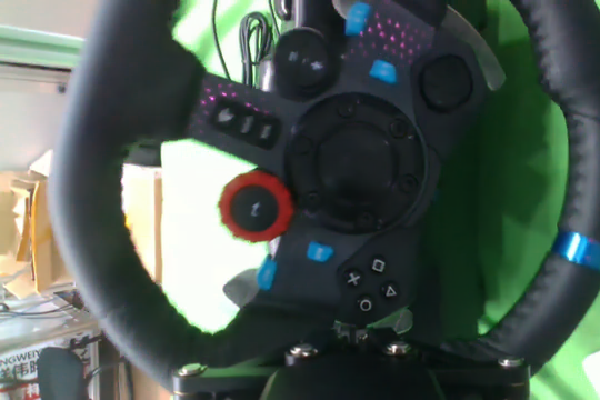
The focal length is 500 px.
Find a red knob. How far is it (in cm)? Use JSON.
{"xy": [256, 200], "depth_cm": 23.0}
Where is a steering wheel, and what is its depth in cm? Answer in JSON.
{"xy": [396, 101], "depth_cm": 23.8}
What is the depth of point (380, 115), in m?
0.24
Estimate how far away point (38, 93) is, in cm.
186.6
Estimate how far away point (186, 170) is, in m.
0.65
